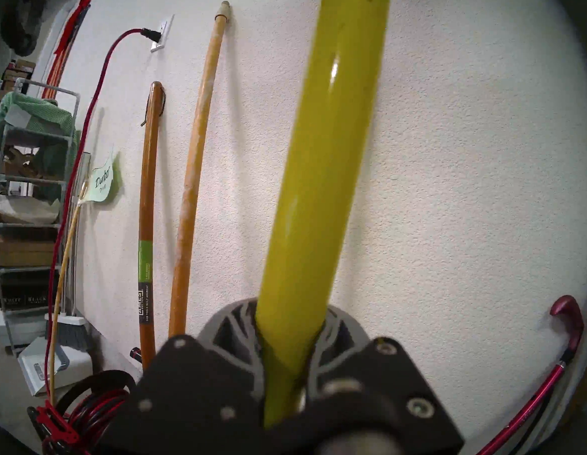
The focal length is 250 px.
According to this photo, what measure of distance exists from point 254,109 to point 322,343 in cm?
46.6

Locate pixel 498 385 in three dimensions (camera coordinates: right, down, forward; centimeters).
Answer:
(30.2, 22.8, 28.6)

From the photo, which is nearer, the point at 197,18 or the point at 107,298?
the point at 197,18

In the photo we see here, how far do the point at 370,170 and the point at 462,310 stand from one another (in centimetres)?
24.3

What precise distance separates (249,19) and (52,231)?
1.066m

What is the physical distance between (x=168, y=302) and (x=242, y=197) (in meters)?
0.335

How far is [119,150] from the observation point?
673 mm

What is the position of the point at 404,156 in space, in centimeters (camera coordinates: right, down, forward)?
(16.3, -10.3, 34.9)

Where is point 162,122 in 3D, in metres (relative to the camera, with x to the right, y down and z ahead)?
(-0.335, -0.271, 0.580)

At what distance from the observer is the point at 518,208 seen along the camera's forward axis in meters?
0.291

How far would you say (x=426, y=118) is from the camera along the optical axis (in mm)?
334

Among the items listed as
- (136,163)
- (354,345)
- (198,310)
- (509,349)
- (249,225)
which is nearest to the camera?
(354,345)

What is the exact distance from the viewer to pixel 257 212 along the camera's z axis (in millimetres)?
453

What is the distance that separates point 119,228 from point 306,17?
2.365ft

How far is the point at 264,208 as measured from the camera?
0.446 metres

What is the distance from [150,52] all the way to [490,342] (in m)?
1.036

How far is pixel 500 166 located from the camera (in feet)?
0.990

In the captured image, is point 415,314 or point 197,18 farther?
point 197,18

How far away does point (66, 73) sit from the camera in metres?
1.012

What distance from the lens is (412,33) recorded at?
33.4 cm

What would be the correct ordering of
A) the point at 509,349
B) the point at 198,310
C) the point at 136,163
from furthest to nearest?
the point at 136,163 → the point at 198,310 → the point at 509,349

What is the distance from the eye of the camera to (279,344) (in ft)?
0.305
